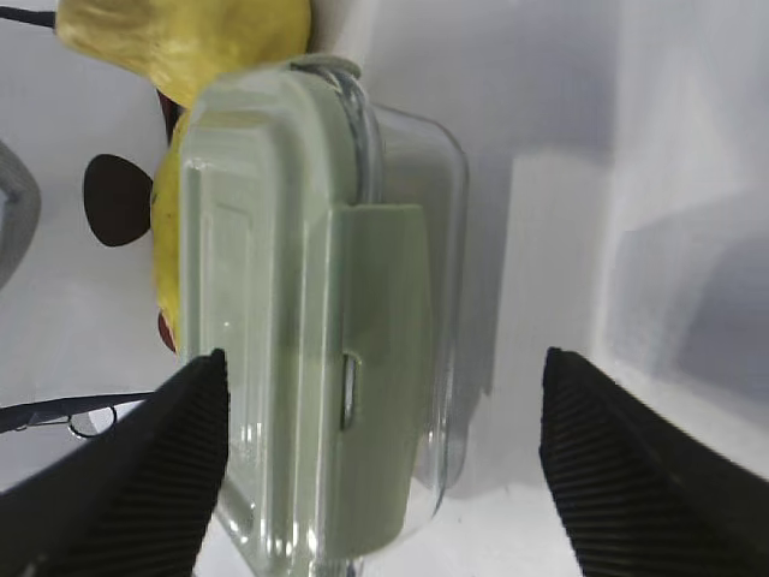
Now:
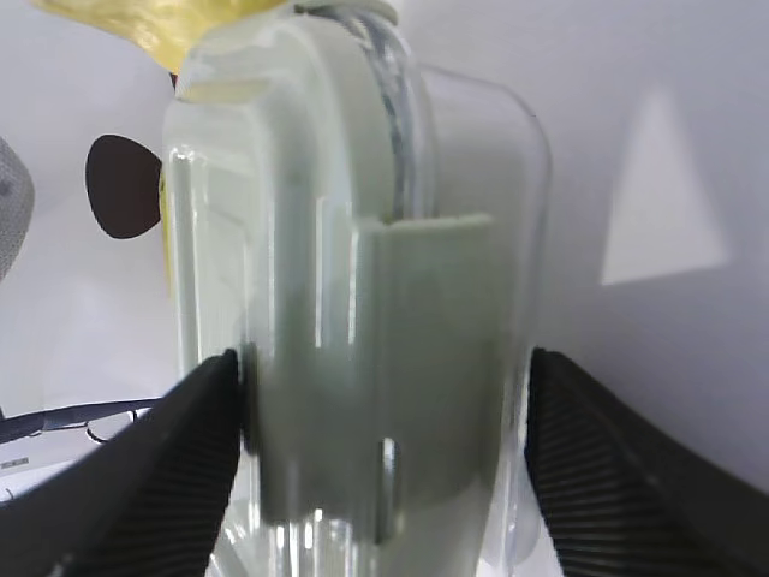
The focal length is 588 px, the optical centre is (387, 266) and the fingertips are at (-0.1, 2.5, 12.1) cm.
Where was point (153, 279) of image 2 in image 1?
[140, 282]
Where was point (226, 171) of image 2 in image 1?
[235, 176]
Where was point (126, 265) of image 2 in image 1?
[117, 270]
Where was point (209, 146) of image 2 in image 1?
[221, 158]
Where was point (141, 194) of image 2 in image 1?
[132, 206]
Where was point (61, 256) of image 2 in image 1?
[60, 261]
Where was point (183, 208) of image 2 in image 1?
[194, 207]
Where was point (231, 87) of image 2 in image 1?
[241, 116]
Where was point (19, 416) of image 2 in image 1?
[8, 407]
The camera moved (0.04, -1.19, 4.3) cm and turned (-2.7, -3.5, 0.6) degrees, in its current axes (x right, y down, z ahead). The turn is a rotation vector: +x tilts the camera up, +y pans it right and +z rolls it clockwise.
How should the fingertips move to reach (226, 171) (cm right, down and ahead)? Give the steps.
Same point in image 1: (235, 176)
Lens distortion: small
Without the rotation = (235, 176) rotated by (2.7, 3.5, -0.6) degrees = (271, 150)
Parallax in x = 271 - 226 = 45 px
Pixels from centre = 271 - 387 = -116 px
Depth = (focal length * move right - pixels from centre * move ahead) / parallax = (588 * 0.04 - (-116) * 4.3) / 45 = (23.52 - (-498.8)) / 45 = 522.32 / 45 = 11.6 cm
Right of the camera = (x - centre x) * depth / focal length = (226 - 387) * 11.6 / 588 = -3.2 cm
Down from the camera = (y - centre y) * depth / focal length = (171 - 266) * 11.6 / 588 = -1.9 cm
From the fingertips = (right, down, depth) - fingertips = (-3.2, -1.9, 11.6) - (-0.1, 2.5, 12.1) = (-3.1, -4.4, -0.5) cm
Would closing now pinch that exact spot? no
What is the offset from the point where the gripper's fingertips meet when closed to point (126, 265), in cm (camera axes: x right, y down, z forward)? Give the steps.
Same point in image 1: (117, 270)
Lens distortion: small
Without the rotation = (117, 270) rotated by (2.7, 3.5, -0.6) degrees = (159, 245)
Parallax in x = 159 - 126 = 33 px
Pixels from centre = 159 - 387 = -228 px
Depth = (focal length * move right - pixels from centre * move ahead) / parallax = (588 * 0.04 - (-228) * 4.3) / 33 = (23.52 - (-980.4)) / 33 = 1003.92 / 33 = 30.4 cm
Right of the camera: about -13.3 cm
Down from the camera: about -0.1 cm
From the fingertips = (right, down, depth) - fingertips = (-13.3, -0.1, 30.4) - (-0.1, 2.5, 12.1) = (-13.2, -2.6, 18.3) cm
Would closing now pinch that exact spot? no
